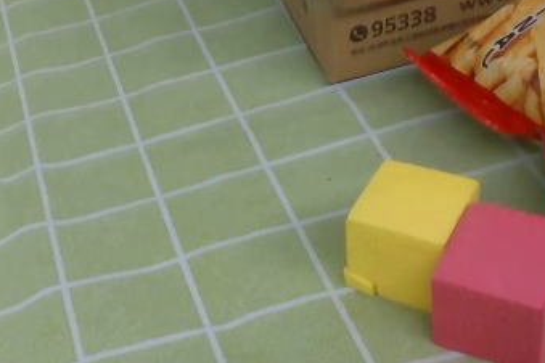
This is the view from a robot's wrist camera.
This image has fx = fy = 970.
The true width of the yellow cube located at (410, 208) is 35 mm.
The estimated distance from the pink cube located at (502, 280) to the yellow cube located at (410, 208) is 43 mm.
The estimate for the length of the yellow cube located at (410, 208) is 49 mm.
